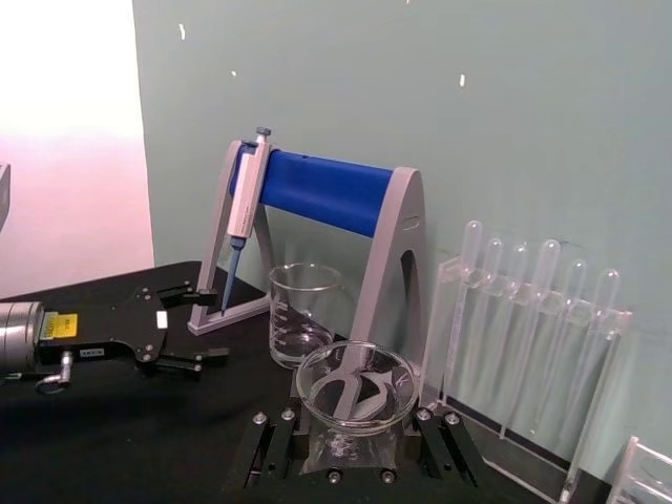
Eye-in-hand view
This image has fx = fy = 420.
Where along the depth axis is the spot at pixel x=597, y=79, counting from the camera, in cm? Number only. 33.5
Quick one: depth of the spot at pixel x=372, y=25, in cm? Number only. 47.9
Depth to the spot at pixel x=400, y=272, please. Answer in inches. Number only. 20.0
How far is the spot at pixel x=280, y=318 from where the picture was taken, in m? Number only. 0.509
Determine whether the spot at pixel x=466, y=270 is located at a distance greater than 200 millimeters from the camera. yes
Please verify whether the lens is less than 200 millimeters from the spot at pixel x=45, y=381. no
